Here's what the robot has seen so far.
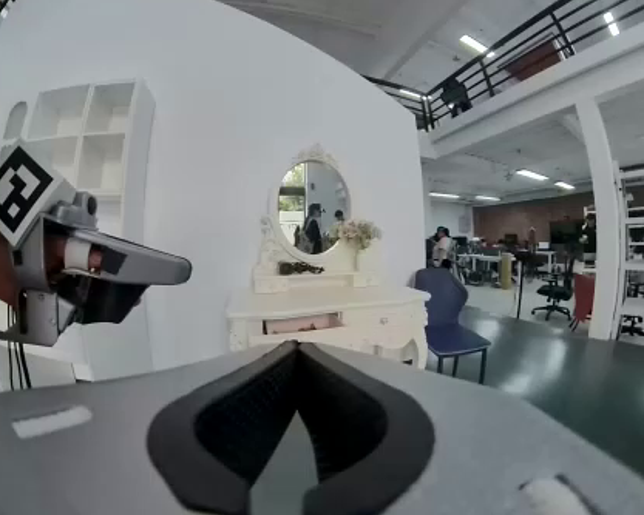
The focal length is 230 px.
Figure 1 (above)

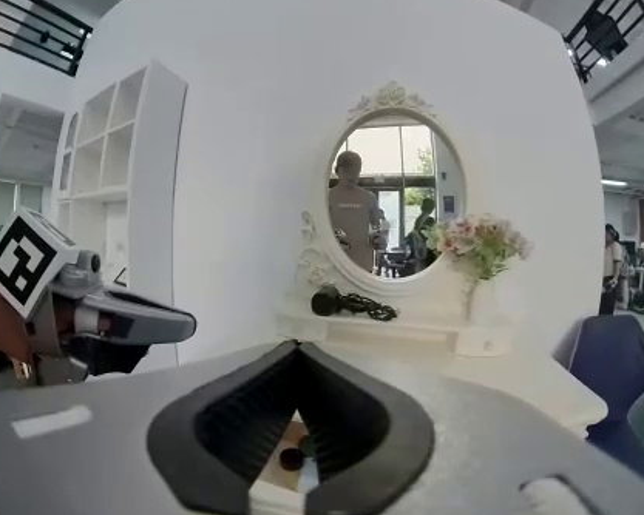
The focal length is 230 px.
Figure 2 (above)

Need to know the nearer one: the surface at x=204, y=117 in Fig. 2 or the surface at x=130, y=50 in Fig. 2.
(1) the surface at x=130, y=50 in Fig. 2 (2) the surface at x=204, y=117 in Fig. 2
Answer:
2
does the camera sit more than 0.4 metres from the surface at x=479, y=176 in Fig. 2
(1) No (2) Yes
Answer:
2
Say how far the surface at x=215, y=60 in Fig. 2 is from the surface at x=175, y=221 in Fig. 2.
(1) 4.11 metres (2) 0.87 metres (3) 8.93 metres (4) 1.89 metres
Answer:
2
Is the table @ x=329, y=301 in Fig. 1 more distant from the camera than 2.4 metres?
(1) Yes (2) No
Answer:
2
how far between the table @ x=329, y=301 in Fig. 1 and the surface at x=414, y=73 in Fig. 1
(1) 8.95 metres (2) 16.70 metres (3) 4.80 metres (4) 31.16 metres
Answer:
3
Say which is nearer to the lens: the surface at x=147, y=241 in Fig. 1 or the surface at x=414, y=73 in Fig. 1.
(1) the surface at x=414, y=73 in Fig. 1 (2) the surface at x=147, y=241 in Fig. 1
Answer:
2
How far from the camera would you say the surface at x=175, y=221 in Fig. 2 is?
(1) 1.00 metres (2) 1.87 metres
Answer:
1
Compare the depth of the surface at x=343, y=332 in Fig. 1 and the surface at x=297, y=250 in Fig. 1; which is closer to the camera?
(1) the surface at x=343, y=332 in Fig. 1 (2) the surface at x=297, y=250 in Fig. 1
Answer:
1
